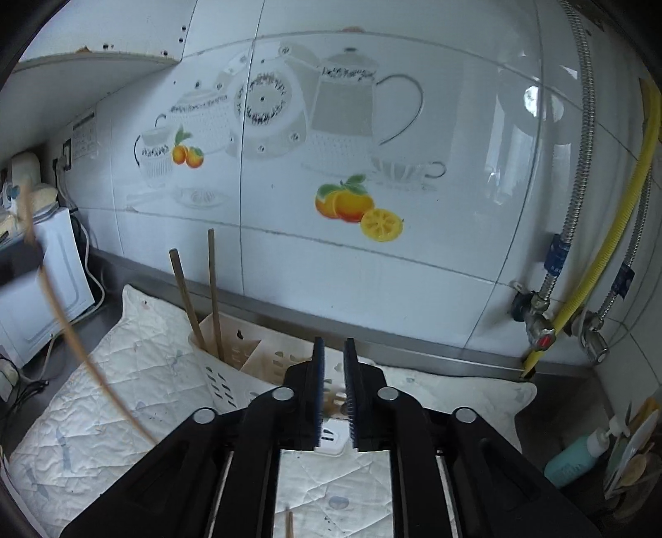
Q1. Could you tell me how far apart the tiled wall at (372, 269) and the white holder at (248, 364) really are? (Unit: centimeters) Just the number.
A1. 18

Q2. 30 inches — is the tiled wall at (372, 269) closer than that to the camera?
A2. Yes

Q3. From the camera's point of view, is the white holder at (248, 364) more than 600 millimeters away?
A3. No

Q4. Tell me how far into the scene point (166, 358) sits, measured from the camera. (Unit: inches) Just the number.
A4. 14

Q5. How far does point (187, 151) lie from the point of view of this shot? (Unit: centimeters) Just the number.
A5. 28

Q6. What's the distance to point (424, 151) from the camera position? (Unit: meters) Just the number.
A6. 0.22

